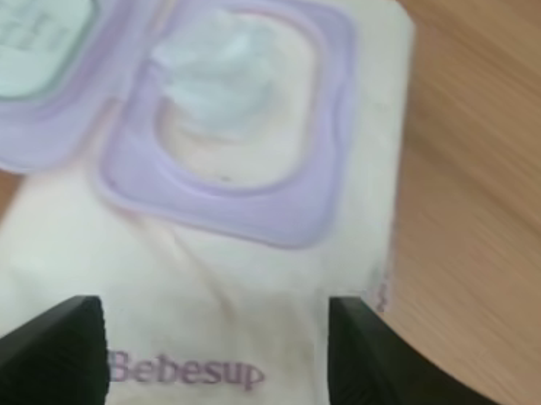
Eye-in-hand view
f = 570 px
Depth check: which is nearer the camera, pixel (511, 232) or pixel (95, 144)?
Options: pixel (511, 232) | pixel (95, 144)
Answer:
pixel (95, 144)
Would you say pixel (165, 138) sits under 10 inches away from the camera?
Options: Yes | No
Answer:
Yes
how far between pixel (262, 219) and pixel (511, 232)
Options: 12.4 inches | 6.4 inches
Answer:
6.4 inches
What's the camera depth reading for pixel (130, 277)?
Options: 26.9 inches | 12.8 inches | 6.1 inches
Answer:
6.1 inches
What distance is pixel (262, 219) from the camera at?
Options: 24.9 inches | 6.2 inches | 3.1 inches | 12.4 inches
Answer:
6.2 inches
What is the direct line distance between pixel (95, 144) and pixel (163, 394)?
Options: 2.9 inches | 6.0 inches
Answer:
2.9 inches
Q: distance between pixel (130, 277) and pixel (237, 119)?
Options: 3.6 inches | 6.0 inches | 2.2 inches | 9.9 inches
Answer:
2.2 inches
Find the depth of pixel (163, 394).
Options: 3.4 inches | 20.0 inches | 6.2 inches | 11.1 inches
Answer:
6.2 inches
